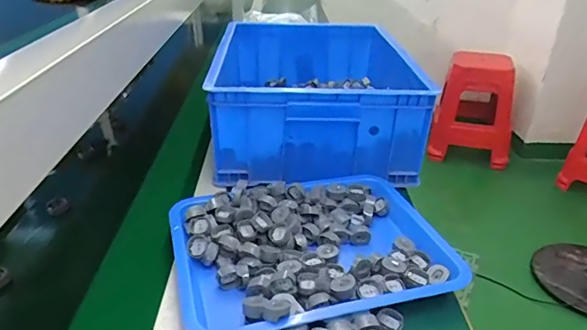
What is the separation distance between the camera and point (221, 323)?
1.529 feet

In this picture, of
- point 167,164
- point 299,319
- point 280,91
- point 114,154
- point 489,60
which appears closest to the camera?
point 299,319

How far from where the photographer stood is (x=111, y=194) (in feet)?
4.301

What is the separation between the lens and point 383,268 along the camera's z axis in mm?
543

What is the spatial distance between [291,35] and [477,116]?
1535mm

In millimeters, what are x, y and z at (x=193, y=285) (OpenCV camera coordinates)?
(-113, 136, 511)

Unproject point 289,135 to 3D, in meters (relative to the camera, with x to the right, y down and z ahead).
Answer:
(-0.006, -0.045, 0.697)

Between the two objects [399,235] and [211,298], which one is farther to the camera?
[399,235]

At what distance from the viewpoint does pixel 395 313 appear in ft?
1.630

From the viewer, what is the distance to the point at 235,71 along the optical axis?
104.8 centimetres

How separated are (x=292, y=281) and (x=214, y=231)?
0.434ft

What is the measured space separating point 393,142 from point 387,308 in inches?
11.42

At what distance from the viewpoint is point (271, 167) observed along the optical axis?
71.7 cm

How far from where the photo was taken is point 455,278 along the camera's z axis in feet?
1.700

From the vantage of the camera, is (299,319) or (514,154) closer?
(299,319)

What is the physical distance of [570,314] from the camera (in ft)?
4.734

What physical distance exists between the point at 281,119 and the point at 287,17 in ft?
2.046

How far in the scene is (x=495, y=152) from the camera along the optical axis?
84.64 inches

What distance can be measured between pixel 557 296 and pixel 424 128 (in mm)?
1145

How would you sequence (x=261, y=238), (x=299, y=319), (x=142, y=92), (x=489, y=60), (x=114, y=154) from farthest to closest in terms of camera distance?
(x=489, y=60)
(x=142, y=92)
(x=114, y=154)
(x=261, y=238)
(x=299, y=319)

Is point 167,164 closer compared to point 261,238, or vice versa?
point 261,238

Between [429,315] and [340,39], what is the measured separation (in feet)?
2.234

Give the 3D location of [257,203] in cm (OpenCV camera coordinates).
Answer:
(-4.9, 5.2, 61.9)
